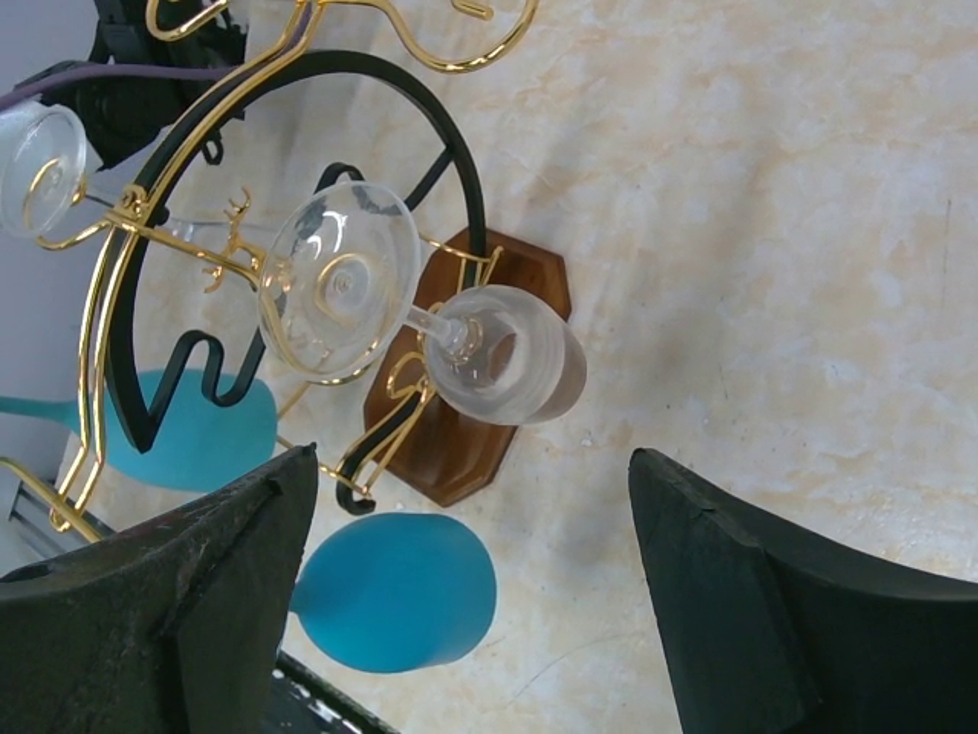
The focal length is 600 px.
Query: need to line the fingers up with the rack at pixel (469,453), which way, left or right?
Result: left
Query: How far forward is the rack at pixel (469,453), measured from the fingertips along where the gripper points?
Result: 0.17 metres
